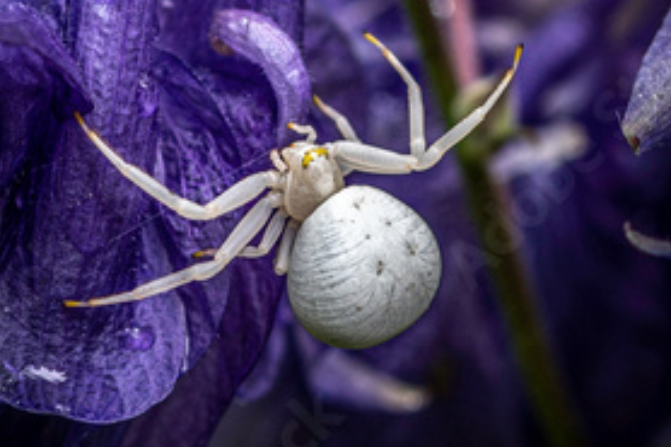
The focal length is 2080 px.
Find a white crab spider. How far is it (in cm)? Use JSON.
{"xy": [327, 223], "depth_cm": 8.1}
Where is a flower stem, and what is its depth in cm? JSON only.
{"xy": [505, 262], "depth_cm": 10.3}
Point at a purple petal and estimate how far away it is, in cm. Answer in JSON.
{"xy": [80, 184], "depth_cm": 8.0}
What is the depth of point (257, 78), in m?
0.08
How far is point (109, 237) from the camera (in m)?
0.08
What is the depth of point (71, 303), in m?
0.08
